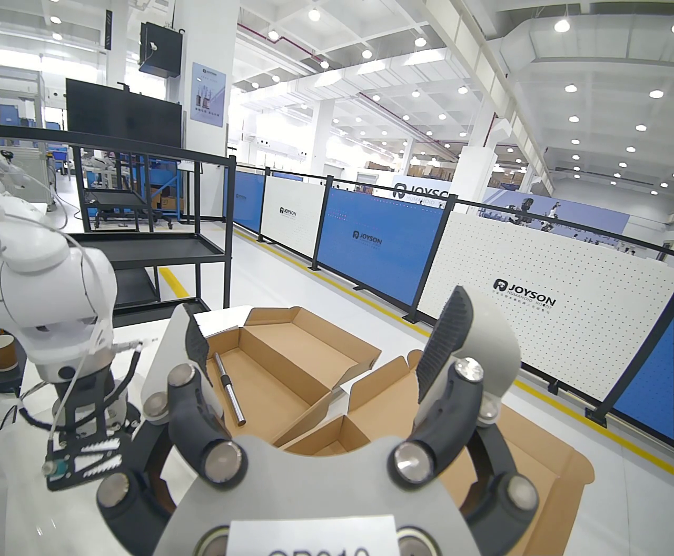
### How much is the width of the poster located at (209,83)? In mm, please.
330 millimeters.

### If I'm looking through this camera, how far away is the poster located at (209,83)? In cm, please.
250.6 centimeters.

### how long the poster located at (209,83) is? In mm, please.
546 millimeters.

